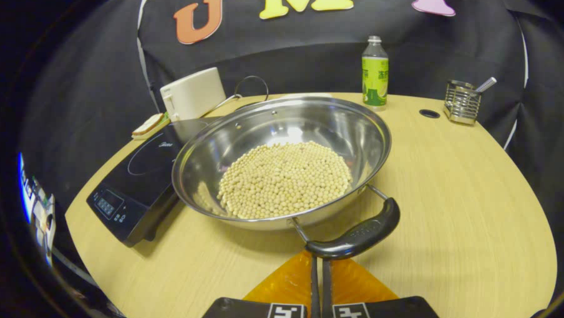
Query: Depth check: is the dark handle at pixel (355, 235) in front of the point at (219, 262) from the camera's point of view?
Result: Yes.
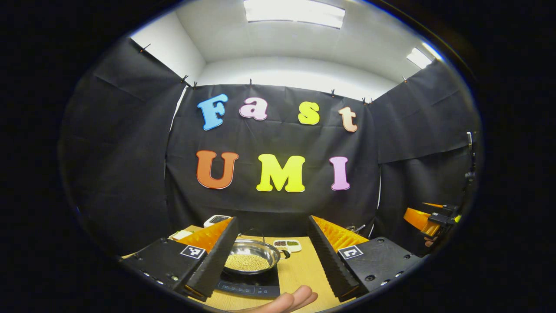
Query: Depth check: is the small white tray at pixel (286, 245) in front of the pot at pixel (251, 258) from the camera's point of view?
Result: No.
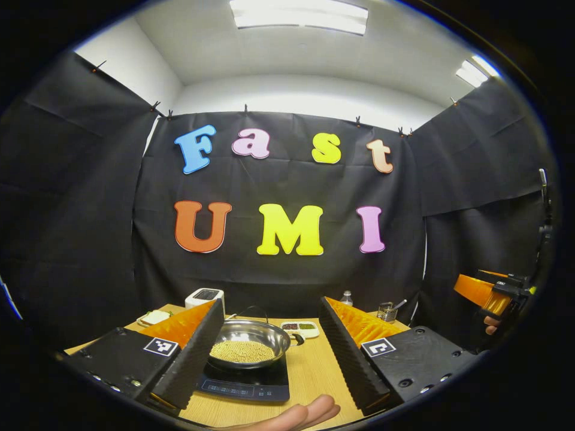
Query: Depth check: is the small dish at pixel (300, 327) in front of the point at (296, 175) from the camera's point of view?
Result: Yes.
